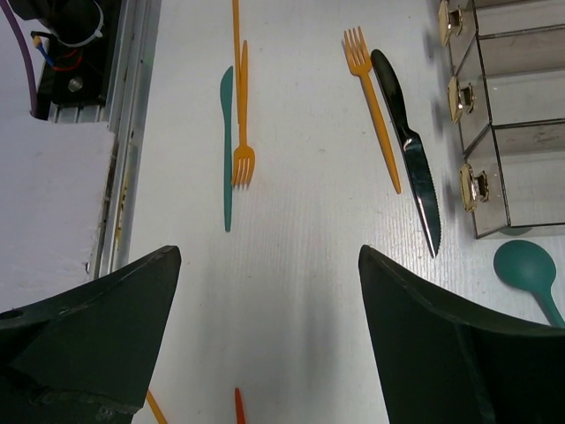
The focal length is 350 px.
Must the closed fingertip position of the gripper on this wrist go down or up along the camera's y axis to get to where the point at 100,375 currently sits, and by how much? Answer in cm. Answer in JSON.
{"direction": "down", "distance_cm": 2.4}

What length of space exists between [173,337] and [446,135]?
12.95 inches

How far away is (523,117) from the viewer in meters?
0.319

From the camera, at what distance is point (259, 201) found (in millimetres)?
350

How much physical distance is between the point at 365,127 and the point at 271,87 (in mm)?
112

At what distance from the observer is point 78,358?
0.078 metres

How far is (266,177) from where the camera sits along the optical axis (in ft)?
1.164

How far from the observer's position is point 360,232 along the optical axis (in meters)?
0.325

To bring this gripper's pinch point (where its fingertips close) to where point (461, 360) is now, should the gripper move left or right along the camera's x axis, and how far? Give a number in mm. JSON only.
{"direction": "right", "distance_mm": 41}

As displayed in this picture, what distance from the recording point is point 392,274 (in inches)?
4.35

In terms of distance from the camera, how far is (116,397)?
96mm

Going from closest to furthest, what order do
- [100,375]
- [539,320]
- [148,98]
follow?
[100,375]
[539,320]
[148,98]

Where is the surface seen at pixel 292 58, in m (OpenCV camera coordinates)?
(0.011, -0.174, 0.379)

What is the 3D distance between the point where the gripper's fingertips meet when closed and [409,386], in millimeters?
75

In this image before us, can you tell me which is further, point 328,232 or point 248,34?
point 248,34

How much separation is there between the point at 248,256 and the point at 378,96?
0.682 feet

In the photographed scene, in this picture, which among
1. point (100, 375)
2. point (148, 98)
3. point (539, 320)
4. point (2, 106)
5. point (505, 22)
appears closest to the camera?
point (100, 375)

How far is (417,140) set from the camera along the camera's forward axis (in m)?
0.330

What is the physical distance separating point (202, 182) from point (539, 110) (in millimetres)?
333

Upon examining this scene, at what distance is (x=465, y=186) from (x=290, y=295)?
0.180 metres

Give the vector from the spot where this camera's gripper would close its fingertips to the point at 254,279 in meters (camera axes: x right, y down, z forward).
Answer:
(-0.021, 0.044, 0.185)

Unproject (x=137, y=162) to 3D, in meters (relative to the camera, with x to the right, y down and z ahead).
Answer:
(-0.165, -0.062, 0.390)

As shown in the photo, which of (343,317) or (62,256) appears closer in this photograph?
(343,317)

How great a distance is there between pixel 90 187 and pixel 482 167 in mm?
395

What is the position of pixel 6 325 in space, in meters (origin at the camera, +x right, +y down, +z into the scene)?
(-0.053, 0.021, 0.065)

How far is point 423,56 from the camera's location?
1.151 feet
